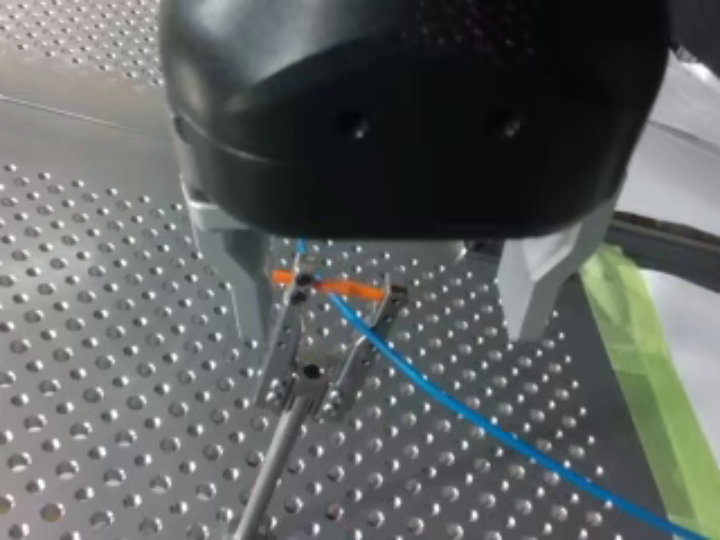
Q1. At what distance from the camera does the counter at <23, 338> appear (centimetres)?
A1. 33.2

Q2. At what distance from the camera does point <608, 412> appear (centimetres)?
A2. 41.7

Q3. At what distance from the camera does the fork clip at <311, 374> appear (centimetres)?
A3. 21.7

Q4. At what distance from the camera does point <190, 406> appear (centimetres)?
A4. 33.3

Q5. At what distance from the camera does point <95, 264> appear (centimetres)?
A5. 37.9

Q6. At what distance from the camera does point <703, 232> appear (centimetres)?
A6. 61.5

